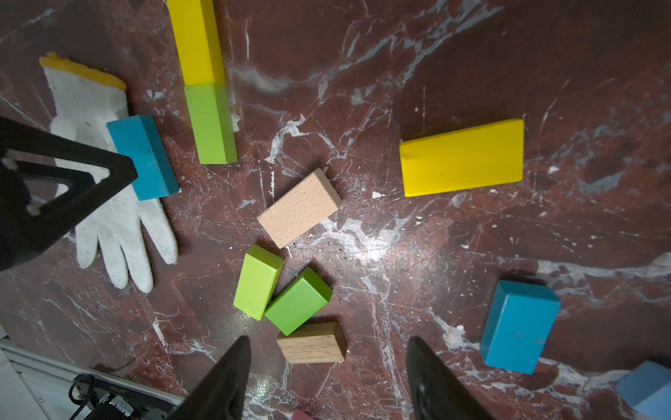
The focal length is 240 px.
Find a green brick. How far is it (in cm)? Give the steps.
Pixel: (304, 298)
Edge pixels: (285, 289), (312, 316)
Apparent size = sqrt((312 - 285)^2 + (316 - 289)^2) = 38 px
Real size: about 3.0 cm
Distance from the camera = focal length * real size / apparent size = 240 * 3.0 / 38 = 18.9 cm
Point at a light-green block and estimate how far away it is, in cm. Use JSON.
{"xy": [262, 264], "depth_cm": 19.3}
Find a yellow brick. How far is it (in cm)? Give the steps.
Pixel: (196, 48)
Edge pixels: (176, 45), (218, 37)
Apparent size = sqrt((218 - 176)^2 + (45 - 37)^2) = 43 px
Real size: about 2.7 cm
Distance from the camera = focal length * real size / apparent size = 240 * 2.7 / 43 = 15.1 cm
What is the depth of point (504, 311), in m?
0.153
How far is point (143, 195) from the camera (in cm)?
19.7
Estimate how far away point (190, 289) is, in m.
0.251
